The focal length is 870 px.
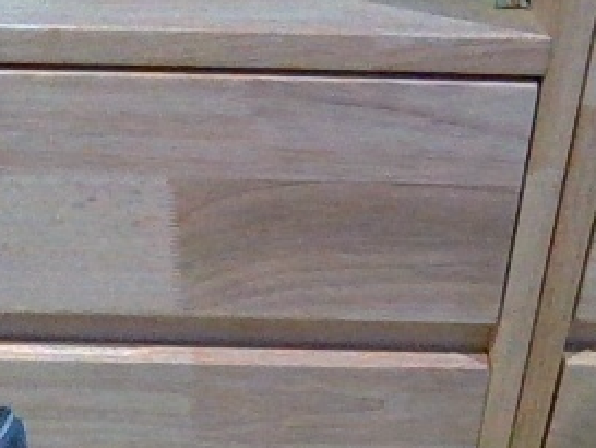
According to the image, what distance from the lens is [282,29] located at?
382 millimetres

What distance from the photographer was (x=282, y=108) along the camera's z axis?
15.49 inches

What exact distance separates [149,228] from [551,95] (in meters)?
0.196

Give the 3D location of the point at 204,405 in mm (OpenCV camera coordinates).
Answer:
(-52, 100, 477)

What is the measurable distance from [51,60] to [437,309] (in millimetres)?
223

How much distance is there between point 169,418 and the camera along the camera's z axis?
1.578 ft

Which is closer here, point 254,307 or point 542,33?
point 542,33

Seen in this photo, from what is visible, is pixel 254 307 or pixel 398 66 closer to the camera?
pixel 398 66

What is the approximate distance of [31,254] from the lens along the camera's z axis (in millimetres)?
431

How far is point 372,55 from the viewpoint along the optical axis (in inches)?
15.10

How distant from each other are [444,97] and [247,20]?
0.094m

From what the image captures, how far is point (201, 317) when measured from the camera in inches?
18.06

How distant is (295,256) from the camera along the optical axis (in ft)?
1.414

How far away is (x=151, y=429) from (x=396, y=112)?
22.6 cm

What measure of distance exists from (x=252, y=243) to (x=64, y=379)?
5.27 inches

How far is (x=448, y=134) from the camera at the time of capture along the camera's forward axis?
399mm

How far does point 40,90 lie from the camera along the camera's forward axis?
0.390 metres

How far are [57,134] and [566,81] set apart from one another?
0.229 metres

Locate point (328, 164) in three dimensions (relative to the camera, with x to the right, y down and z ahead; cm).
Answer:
(1.4, -2.7, 40.7)

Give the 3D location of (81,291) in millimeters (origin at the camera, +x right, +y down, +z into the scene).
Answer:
(-110, 35, 442)
